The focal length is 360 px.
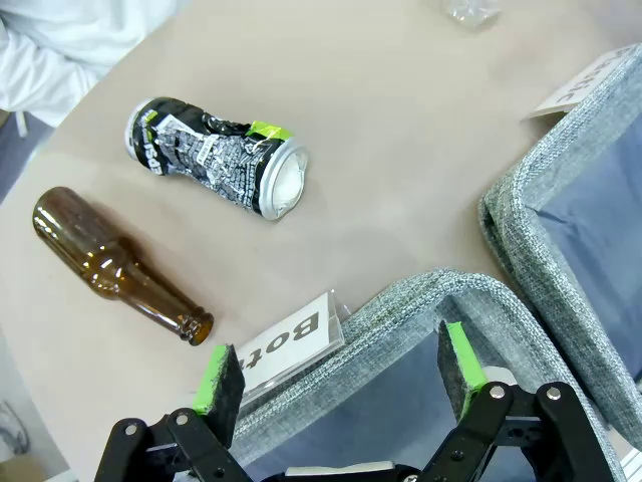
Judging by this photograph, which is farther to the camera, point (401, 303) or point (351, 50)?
point (351, 50)

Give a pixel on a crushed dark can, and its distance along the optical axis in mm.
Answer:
(217, 159), 225 mm

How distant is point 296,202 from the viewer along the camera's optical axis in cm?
25.5

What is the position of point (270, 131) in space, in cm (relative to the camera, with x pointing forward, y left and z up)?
(22.0, 3.2, 7.3)

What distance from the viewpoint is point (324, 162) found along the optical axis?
0.260 meters

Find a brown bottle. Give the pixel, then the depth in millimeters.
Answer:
[114, 266], 232 millimeters

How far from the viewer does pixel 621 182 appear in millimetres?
216

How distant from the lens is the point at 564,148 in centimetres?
16.0

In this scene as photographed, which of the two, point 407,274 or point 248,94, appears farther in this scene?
point 248,94

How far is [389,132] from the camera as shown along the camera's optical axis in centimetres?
25.5

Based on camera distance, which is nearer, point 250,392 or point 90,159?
point 250,392

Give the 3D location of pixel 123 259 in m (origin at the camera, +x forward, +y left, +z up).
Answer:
(0.234, 0.141, -0.009)

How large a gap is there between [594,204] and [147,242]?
35.3 cm

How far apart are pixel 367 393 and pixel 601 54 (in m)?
0.358

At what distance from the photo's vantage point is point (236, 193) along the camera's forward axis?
0.222m

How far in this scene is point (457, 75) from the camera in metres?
0.251

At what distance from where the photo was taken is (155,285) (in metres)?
0.235

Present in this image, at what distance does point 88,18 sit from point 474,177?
505 millimetres

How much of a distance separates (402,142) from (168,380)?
25.9 cm
